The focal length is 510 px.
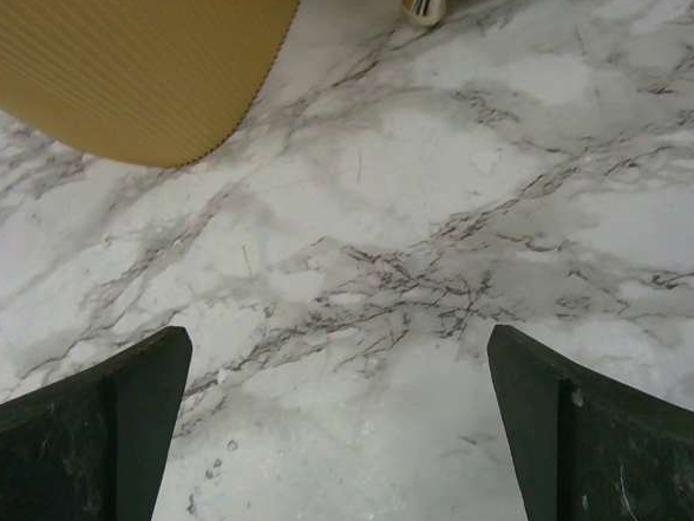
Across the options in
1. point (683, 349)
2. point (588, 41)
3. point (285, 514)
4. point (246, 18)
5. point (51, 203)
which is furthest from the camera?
point (51, 203)

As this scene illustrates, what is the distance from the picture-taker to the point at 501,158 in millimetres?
258

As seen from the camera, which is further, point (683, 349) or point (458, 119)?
point (458, 119)

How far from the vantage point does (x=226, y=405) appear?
10.59 inches

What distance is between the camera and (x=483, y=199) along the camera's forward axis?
254mm

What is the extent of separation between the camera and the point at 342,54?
0.319 meters

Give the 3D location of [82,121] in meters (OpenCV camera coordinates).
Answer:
(-0.157, -0.082, 0.306)

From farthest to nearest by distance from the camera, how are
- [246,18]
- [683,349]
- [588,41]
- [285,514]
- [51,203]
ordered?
1. [51,203]
2. [246,18]
3. [588,41]
4. [285,514]
5. [683,349]

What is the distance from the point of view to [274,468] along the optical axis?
0.813 ft

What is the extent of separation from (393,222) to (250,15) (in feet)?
0.508

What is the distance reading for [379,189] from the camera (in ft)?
0.911

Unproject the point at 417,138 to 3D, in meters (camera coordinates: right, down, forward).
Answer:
(0.038, -0.066, 0.280)

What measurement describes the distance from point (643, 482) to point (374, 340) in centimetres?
18.5

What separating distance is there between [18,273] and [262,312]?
0.673ft

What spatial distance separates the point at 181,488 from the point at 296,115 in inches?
8.69

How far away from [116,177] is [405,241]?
0.715 feet

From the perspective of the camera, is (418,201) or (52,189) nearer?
(418,201)

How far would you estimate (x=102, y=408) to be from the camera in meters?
0.099

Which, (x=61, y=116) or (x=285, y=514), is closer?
(x=285, y=514)

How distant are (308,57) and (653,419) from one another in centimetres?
30.3

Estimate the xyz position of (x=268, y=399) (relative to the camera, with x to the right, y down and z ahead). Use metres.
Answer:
(-0.040, 0.071, 0.261)

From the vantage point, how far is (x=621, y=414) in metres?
0.080

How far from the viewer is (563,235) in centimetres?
23.4
